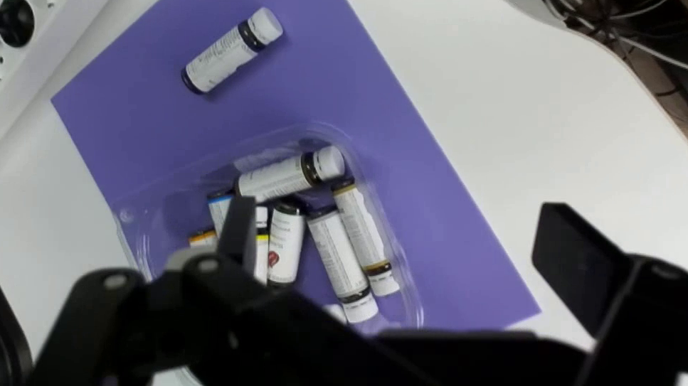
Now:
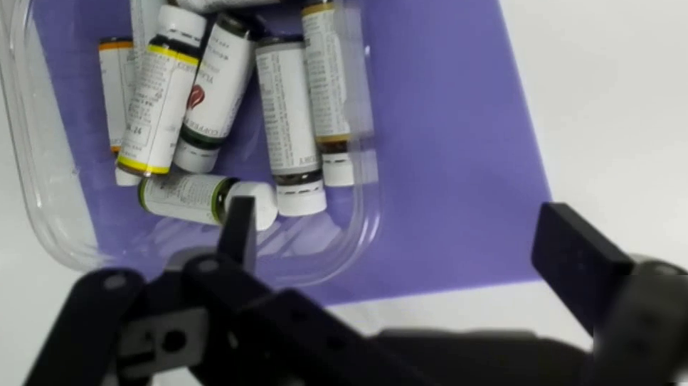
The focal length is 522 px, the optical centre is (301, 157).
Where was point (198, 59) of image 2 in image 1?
[267, 235]
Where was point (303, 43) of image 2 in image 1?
[338, 211]
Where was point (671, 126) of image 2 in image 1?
hidden
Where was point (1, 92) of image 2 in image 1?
hidden
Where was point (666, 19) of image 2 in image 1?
[544, 157]
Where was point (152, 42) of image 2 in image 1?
hidden
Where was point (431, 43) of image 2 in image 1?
[417, 191]
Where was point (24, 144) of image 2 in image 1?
hidden
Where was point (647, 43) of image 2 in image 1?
[539, 171]
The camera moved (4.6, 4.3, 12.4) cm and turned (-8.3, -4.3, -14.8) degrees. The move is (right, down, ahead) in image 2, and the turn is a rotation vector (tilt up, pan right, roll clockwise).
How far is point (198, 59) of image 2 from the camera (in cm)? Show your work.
In image 1: (267, 235)
Lens distortion: small
Without the rotation = (267, 235) rotated by (8.3, 4.3, 14.8) degrees = (297, 153)
Disparity in x = 297 - 198 = 99 px
Pixels from centre = 297 - 301 = -4 px
Depth = (focal length × move right - pixels from centre × move ahead) / disparity = (522 × 4.6 - (-4) × 12.4) / 99 = (2401.2 - (-49.6)) / 99 = 2450.8 / 99 = 24.8 cm
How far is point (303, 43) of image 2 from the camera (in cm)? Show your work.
In image 1: (338, 211)
Lens distortion: small
Without the rotation = (338, 211) rotated by (8.3, 4.3, 14.8) degrees = (372, 149)
Disparity in y = 149 - 43 = 106 px
Pixels from centre = 149 - 157 = -8 px
Depth = (focal length × move down - pixels from centre × move ahead) / disparity = (522 × 4.3 - (-8) × 12.4) / 106 = (2244.6 - (-99.2)) / 106 = 2343.8 / 106 = 22.1 cm
